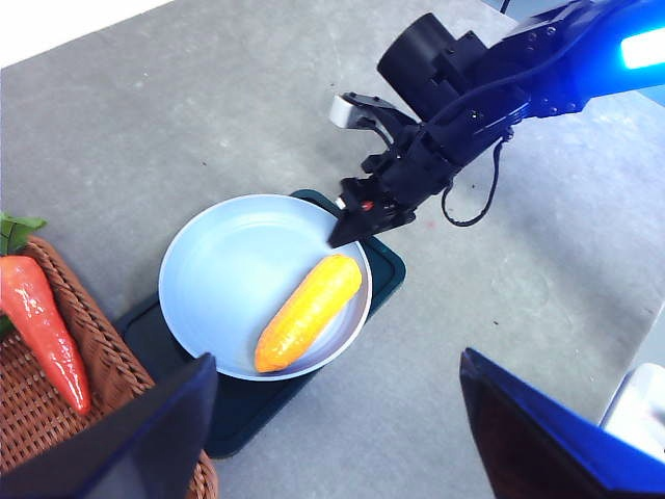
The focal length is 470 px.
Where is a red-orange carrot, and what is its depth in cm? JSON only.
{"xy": [42, 322], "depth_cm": 38.0}
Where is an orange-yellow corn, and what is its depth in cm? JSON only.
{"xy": [308, 312], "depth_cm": 44.3}
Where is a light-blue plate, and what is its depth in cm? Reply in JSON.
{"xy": [222, 270], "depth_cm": 49.1}
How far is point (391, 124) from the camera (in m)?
0.44
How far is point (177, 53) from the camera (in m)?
0.68
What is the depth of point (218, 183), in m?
0.56
